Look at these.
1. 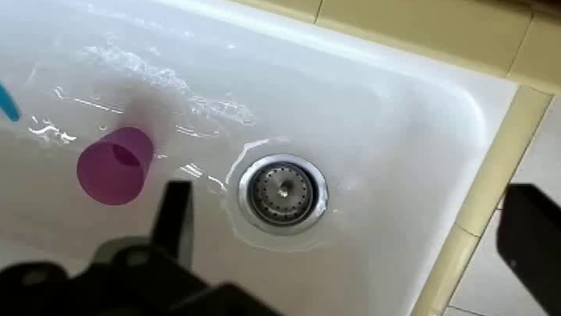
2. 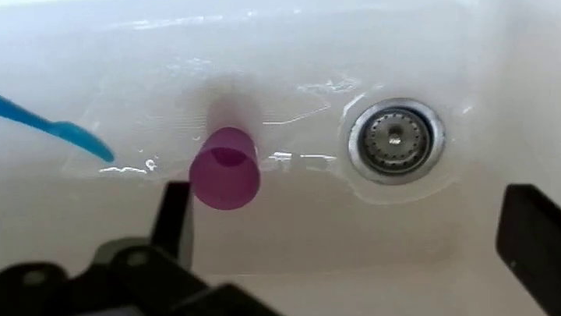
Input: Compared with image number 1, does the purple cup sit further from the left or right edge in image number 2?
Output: left
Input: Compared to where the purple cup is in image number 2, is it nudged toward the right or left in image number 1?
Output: left
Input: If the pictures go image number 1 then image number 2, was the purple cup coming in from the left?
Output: yes
